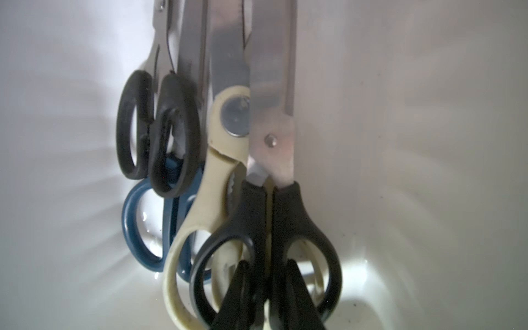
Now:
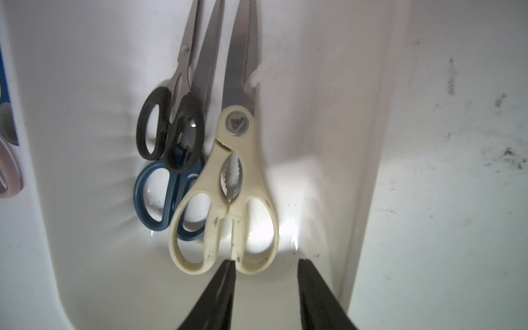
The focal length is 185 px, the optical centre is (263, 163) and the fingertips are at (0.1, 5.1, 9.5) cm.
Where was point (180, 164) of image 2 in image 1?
[174, 183]
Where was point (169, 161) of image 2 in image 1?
[156, 181]
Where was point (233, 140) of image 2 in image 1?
[236, 145]
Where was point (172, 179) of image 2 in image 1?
[167, 204]
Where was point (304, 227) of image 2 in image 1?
[375, 270]
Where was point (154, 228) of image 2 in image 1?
[154, 269]
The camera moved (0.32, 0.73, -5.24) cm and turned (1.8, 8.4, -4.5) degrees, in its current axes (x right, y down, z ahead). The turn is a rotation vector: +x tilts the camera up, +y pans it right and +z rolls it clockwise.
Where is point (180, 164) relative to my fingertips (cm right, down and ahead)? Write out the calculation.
In image 1: (174, 183)
Lens distortion: small
Corrected for the turn = (174, 183) rotated by (-1.8, -8.4, 4.5) degrees = (136, 182)
Disparity in x = 136 - 180 = -44 px
Pixels from centre = 136 - 263 = -127 px
Depth = (focal length * move right - pixels from centre * move ahead) / disparity = (185 * 0.32 - (-127) * (-5.24)) / (-44) = (59.2 - 665.48) / (-44) = -606.28 / (-44) = 13.8 cm
Right of the camera = (x - centre x) * depth / focal length = (180 - 263) * 13.8 / 185 = -6.2 cm
Down from the camera = (y - centre y) * depth / focal length = (164 - 163) * 13.8 / 185 = 0.1 cm
Offset = (right, down, depth) - fingertips = (-6.2, 0.1, 13.8) - (0.1, 5.1, 9.5) = (-6.3, -5.0, 4.3) cm
Between the fingers? no
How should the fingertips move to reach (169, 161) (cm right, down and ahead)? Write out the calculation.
In image 1: (156, 181)
Lens distortion: small
Corrected for the turn = (156, 181) rotated by (-1.8, -8.4, 4.5) degrees = (114, 179)
Disparity in x = 114 - 169 = -55 px
Pixels from centre = 114 - 263 = -149 px
Depth = (focal length * move right - pixels from centre * move ahead) / disparity = (185 * 0.32 - (-149) * (-5.24)) / (-55) = (59.2 - 780.76) / (-55) = -721.56 / (-55) = 13.1 cm
Right of the camera = (x - centre x) * depth / focal length = (169 - 263) * 13.1 / 185 = -6.7 cm
Down from the camera = (y - centre y) * depth / focal length = (161 - 163) * 13.1 / 185 = -0.1 cm
Offset = (right, down, depth) - fingertips = (-6.7, -0.1, 13.1) - (0.1, 5.1, 9.5) = (-6.8, -5.2, 3.6) cm
Between the fingers? no
